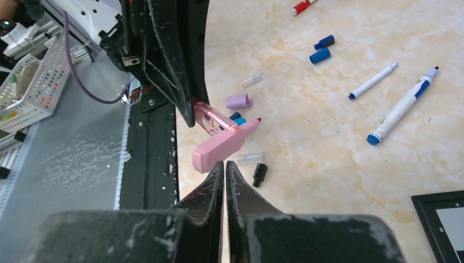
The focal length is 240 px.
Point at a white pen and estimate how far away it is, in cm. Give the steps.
Position in the image: (382, 74)
Opposite edges: (349, 98), (398, 63)
Span in pixels = √((398 - 349)² + (98 - 63)²) = 60 px
Physical span ≈ 8.6 cm
Distance from the camera = focal length × physical span / span in pixels = 240 × 8.6 / 60 = 34.4 cm
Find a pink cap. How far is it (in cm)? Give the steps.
Position in the image: (237, 101)
Opposite edges: (225, 103), (251, 99)
Span in pixels = √((251 - 225)² + (103 - 99)²) = 26 px
Physical span ≈ 4.5 cm
Distance from the camera = focal length × physical span / span in pixels = 240 × 4.5 / 26 = 41.5 cm
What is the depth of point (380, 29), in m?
0.385
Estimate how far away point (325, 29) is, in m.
0.435
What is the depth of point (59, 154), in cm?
57.5
